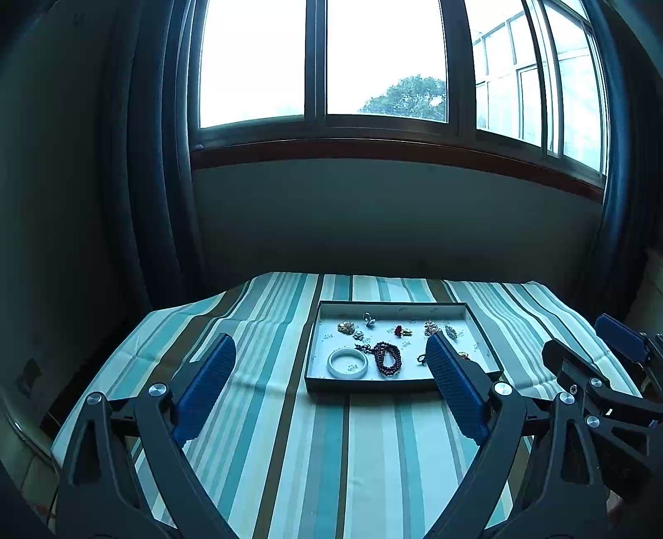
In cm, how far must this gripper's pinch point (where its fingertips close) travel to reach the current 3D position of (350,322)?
38.7

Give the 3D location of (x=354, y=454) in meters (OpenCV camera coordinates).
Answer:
(0.030, 0.240, 0.266)

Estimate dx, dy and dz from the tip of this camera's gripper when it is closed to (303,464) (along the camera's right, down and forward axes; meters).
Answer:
(-0.035, 0.213, 0.121)

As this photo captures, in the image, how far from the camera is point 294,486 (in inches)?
8.73

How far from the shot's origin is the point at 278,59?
0.732 metres

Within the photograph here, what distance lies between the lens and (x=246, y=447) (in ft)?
0.874

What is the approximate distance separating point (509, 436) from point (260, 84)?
44.18 inches

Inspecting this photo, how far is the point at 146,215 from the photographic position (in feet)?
2.194

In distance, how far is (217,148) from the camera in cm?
79.5

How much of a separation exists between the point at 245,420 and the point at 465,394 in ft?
1.122

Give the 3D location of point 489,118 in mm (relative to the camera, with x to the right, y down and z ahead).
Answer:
(695, -661, 815)

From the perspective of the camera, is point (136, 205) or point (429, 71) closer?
point (136, 205)

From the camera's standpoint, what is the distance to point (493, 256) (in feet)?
2.970

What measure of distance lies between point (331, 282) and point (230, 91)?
34.42 inches

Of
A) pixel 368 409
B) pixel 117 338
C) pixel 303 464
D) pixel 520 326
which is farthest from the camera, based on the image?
pixel 117 338

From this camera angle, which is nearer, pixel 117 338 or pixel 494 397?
pixel 494 397

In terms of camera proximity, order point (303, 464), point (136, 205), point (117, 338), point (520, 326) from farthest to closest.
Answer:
point (117, 338), point (136, 205), point (520, 326), point (303, 464)

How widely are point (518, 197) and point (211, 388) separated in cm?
111.2

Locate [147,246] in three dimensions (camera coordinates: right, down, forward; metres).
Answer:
(-0.628, -0.078, 0.706)

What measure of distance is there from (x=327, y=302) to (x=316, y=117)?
687 millimetres

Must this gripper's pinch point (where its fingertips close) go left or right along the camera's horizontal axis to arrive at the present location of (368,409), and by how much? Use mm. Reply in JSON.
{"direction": "right", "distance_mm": 55}

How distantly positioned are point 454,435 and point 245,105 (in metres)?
1.170

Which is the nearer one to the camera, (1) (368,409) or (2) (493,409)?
(2) (493,409)

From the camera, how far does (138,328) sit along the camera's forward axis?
460mm

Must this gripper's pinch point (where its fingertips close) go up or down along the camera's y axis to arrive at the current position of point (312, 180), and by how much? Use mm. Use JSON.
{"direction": "up", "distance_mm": 340}

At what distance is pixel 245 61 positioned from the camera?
73.7 centimetres

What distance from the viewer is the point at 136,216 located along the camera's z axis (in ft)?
2.142
